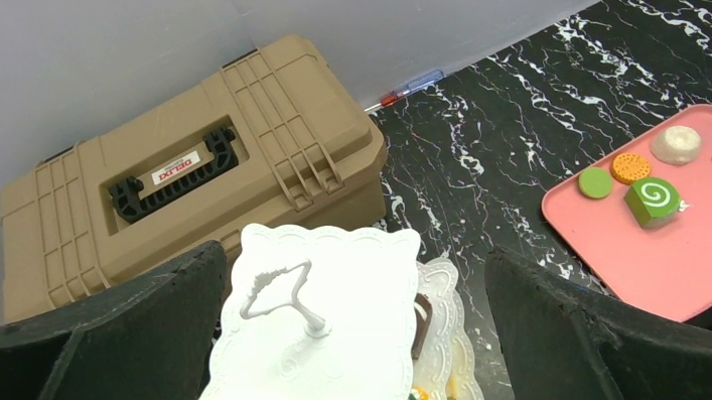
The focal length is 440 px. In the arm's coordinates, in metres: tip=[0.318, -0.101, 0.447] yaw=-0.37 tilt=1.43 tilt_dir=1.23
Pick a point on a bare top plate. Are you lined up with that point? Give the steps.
Bare top plate: pixel (345, 355)
Going straight down, the gripper lands at: (401, 354)
Gap right in the image ≈ -0.039 m
Gap up in the image ≈ 0.002 m
Image right, in the arm's axes = (cos(yaw), sin(yaw)) = (cos(-0.37), sin(-0.37)) = (0.932, -0.362)
Image up, in the arm's axes = (-sin(yaw), cos(yaw)) = (0.362, 0.932)
Move = gap right * image right + gap up * image up = -0.039 * (0.932, -0.362) + 0.002 * (0.362, 0.932) = (-0.036, 0.016) m
New position = tip + move = (0.318, -0.101) + (-0.036, 0.016) = (0.282, -0.085) m
Distance to move = sqrt((-0.036)^2 + 0.016^2) = 0.039 m
Lined up (within 0.02 m)? 0.039 >= 0.02, so no
